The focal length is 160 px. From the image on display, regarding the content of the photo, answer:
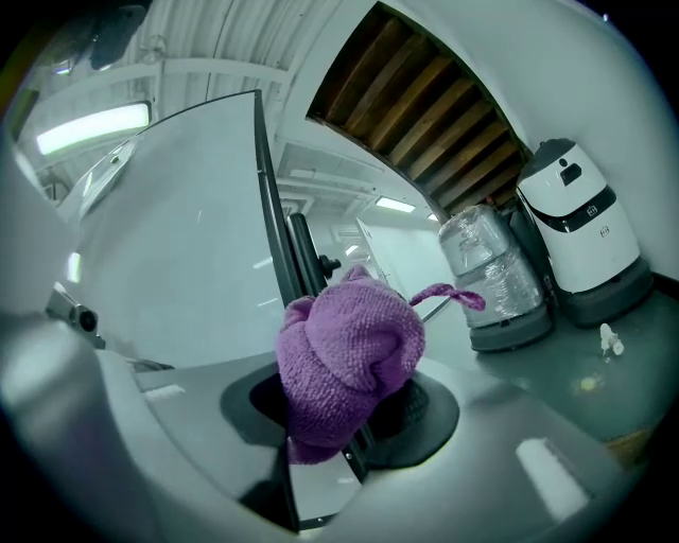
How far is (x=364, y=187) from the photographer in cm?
226.4

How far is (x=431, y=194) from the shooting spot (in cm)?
164.5

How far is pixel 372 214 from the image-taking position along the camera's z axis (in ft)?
10.277

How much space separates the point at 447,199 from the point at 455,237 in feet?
3.173

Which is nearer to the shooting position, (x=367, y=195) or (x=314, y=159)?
(x=314, y=159)

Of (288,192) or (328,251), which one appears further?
(328,251)

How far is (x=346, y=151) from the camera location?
156.7cm

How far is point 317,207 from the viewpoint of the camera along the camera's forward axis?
234.2 cm

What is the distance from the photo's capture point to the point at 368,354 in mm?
49

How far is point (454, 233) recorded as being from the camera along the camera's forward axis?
3.415 ft

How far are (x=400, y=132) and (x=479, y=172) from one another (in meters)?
0.977

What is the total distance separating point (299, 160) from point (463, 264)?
2.024 metres

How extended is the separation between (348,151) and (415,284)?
2.504 m

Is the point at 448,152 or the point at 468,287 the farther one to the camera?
the point at 448,152

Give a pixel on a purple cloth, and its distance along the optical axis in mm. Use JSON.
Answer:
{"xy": [348, 356], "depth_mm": 49}

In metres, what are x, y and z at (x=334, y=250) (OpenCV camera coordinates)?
(-0.105, -0.265, 2.407)

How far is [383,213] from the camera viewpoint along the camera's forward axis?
3.385m

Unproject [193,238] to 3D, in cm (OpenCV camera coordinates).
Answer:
(-16.1, -3.3, 13.6)
